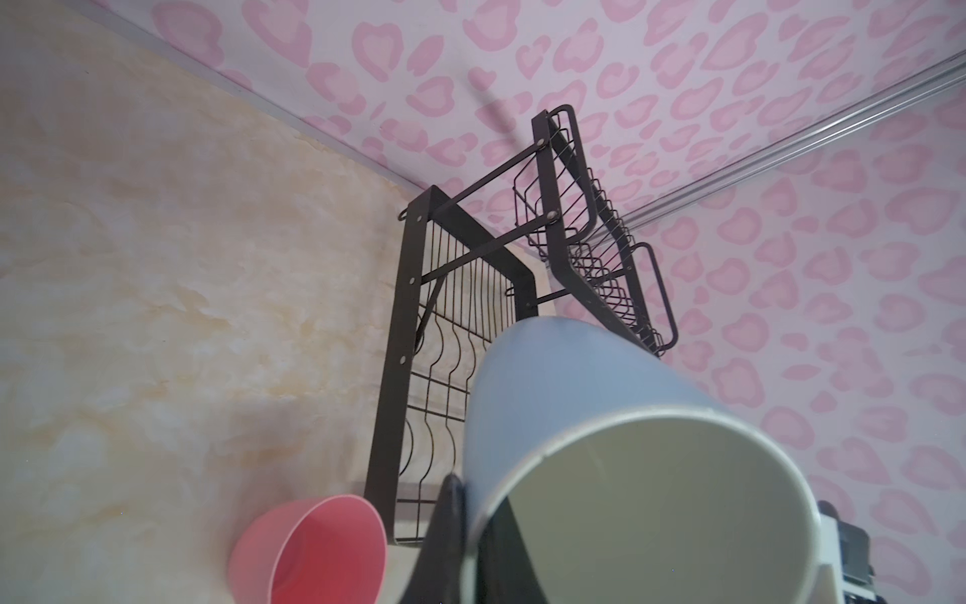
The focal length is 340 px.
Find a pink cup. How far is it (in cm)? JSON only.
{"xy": [310, 552], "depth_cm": 27.7}
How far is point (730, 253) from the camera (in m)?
0.699
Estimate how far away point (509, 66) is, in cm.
43.4
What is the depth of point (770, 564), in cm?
8.5
